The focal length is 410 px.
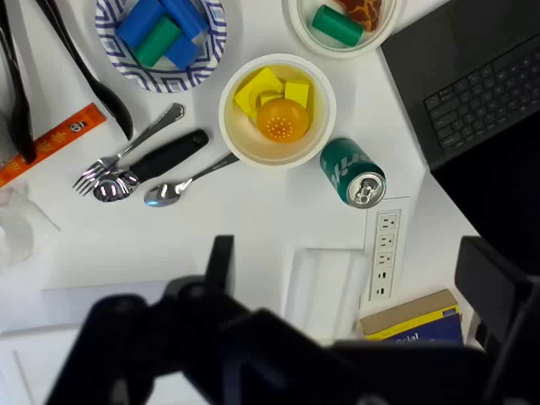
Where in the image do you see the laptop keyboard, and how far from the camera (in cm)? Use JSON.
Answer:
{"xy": [512, 84], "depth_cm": 61.9}

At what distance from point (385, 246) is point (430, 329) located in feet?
0.675

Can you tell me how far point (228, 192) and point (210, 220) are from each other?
5.9cm

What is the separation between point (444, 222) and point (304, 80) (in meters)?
0.381

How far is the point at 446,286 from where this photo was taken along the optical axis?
2.656 ft

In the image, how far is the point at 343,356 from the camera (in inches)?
3.49

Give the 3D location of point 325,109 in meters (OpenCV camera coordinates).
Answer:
(0.075, -0.125, 0.555)

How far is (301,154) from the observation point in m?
0.578

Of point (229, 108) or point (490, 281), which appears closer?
point (490, 281)

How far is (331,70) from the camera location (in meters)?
0.580

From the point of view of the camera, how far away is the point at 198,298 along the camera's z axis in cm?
11.1

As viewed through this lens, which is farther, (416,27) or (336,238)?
(336,238)

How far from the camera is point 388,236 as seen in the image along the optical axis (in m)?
0.729

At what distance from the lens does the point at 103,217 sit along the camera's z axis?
0.637 metres

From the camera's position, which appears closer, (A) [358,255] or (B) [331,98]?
(B) [331,98]

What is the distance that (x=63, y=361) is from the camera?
62.0 cm

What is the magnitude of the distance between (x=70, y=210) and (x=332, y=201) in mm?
409

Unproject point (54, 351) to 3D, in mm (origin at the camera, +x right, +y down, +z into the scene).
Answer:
(-321, 222, 612)
